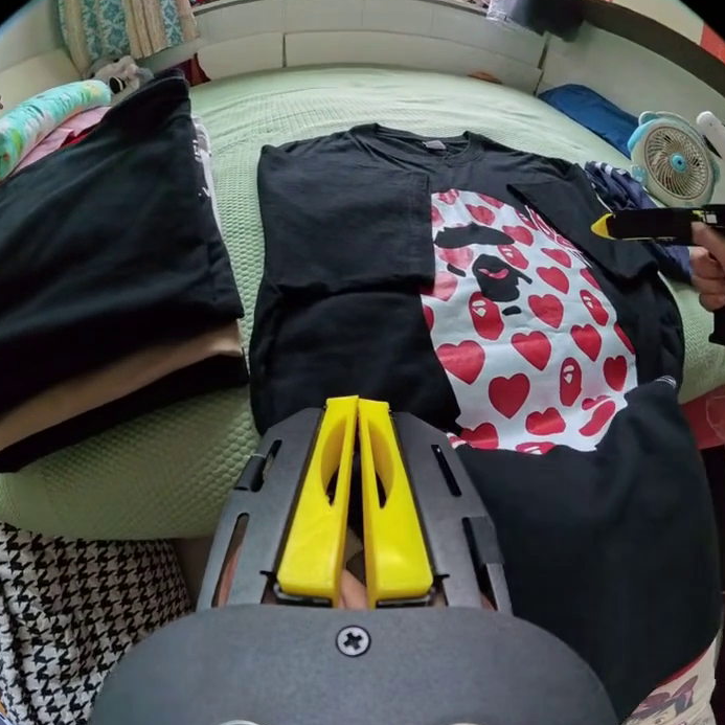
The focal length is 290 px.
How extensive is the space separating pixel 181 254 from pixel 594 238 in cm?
60.0

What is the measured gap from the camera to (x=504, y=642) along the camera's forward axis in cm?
3.6

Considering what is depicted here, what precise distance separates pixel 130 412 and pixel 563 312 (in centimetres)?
47.1

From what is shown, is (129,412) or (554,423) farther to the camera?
(554,423)

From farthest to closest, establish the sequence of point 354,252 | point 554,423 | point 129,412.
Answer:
point 354,252
point 554,423
point 129,412

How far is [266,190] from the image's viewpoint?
363mm

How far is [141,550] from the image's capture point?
42.6cm

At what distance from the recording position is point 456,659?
0.035m

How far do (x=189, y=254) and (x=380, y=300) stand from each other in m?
0.187

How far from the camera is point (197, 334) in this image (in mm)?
226

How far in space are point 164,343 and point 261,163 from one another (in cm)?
34.6

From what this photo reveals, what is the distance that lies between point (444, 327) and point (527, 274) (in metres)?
0.154

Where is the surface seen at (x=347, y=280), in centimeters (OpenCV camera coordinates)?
(-1.6, -8.8, 31.4)

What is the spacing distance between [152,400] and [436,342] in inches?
10.69

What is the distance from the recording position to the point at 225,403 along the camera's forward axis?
0.832 feet

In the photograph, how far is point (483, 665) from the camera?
3.3 centimetres

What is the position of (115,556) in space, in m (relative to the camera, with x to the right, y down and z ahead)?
(-0.475, 0.338, 0.351)

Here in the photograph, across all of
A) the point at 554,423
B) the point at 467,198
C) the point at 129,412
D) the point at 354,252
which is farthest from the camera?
the point at 467,198

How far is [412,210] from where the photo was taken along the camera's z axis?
0.379m

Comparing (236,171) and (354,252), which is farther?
(236,171)

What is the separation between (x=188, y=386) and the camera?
0.234 meters

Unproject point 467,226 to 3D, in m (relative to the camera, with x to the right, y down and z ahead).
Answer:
(0.142, -0.192, 0.378)

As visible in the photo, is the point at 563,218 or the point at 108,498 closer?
the point at 108,498
